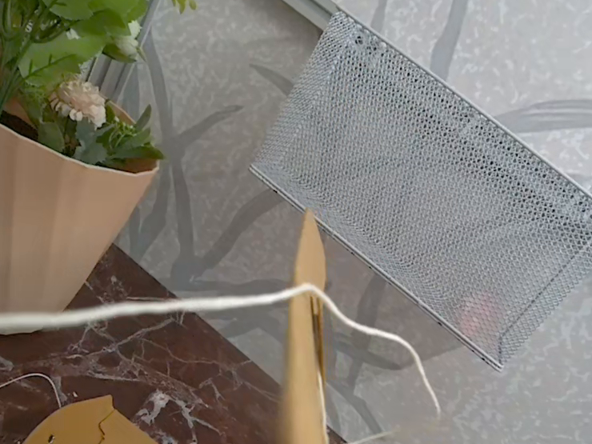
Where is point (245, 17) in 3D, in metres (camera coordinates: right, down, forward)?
(-0.064, -0.232, 0.726)

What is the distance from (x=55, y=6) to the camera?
43.9cm

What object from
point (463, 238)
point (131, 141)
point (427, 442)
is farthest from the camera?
point (427, 442)

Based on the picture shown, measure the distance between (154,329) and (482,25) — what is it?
1.610ft

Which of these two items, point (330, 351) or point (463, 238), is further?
point (330, 351)

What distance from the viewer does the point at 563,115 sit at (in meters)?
0.62

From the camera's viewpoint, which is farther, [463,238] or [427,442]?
[427,442]

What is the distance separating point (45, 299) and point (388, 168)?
14.51 inches

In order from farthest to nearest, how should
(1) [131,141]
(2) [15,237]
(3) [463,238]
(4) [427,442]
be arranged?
1. (4) [427,442]
2. (3) [463,238]
3. (1) [131,141]
4. (2) [15,237]

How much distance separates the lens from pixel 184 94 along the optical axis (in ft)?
2.50

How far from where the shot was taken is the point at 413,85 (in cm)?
59.7

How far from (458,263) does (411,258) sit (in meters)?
0.05

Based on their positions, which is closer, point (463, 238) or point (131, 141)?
point (131, 141)

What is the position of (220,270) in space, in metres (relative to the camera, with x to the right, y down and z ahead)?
(-0.108, 0.070, 0.768)

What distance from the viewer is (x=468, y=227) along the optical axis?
0.58 m

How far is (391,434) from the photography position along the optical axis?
0.70 metres

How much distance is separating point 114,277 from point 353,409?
35.7 cm

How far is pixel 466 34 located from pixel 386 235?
23.2 centimetres

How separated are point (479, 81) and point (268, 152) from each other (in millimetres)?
254

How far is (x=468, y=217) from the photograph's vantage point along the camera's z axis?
58.6 centimetres

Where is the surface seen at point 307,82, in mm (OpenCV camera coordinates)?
(13, -134, 615)

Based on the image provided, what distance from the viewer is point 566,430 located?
0.64 meters

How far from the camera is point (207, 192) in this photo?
76.5cm
